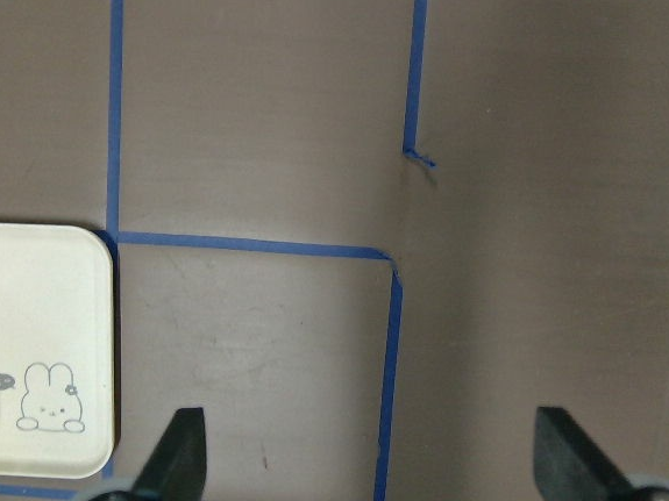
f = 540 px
### The printed rabbit drawing near 49,405 width? Roughly is fine.
A grasp on the printed rabbit drawing near 49,405 requires a jaw opening of about 48 millimetres.

